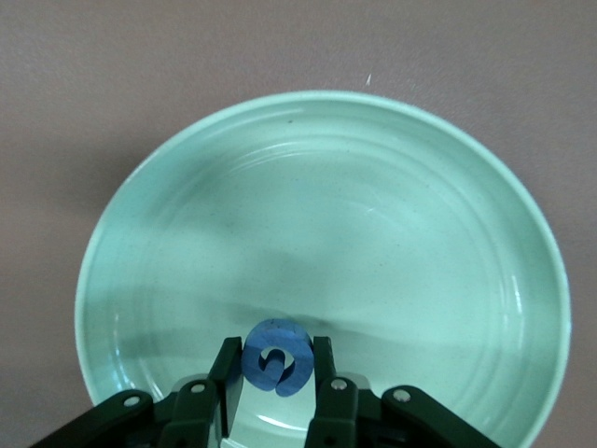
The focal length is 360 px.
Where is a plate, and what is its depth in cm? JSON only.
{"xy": [342, 214], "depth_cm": 15.2}
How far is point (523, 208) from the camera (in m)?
0.134
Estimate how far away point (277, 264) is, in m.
0.157
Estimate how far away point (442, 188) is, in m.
0.145
